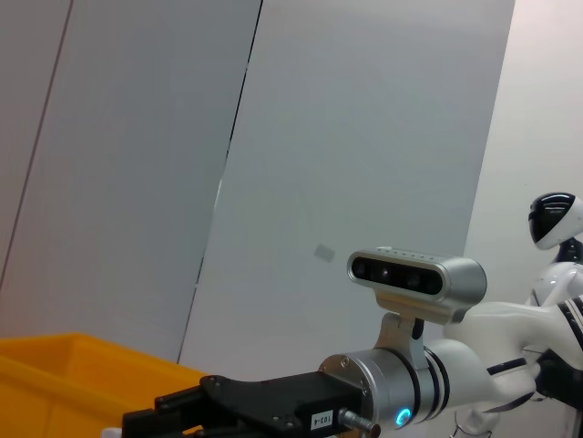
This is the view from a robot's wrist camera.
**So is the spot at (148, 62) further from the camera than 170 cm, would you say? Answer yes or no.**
No

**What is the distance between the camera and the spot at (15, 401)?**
Estimated at 43.0 cm.

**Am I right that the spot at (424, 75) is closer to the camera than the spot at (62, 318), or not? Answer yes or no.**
No

